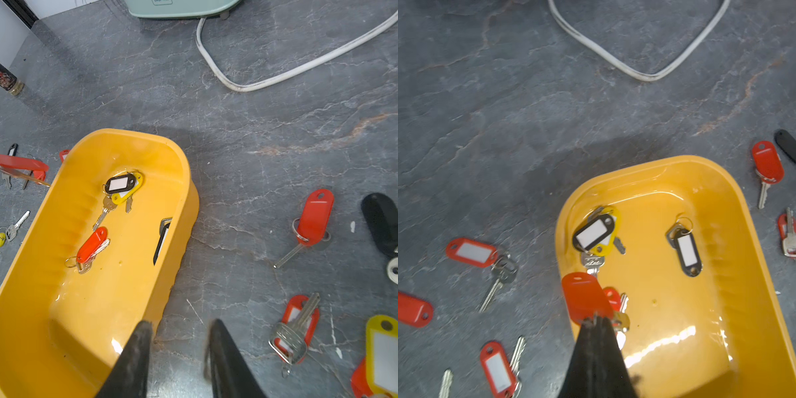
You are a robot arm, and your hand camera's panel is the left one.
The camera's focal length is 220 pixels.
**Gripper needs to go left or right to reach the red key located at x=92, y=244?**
left

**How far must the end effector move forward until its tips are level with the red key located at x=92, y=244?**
6.3 in

